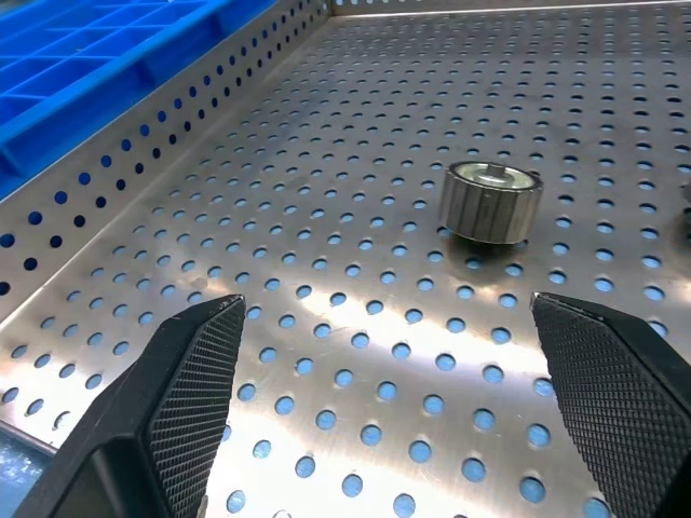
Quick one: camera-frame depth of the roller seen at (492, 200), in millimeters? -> In camera coordinates, the roller seen at (492, 200) has a depth of 165 mm.
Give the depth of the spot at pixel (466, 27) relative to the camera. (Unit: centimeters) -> The range from the camera to the spot at pixel (466, 27) is 37.3 cm.
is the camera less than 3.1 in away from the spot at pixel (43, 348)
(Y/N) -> N.
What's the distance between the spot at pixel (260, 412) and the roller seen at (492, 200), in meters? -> Taking depth into account, the spot at pixel (260, 412) and the roller seen at (492, 200) are 0.118 m apart.
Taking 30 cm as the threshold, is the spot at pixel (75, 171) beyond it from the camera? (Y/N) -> N.
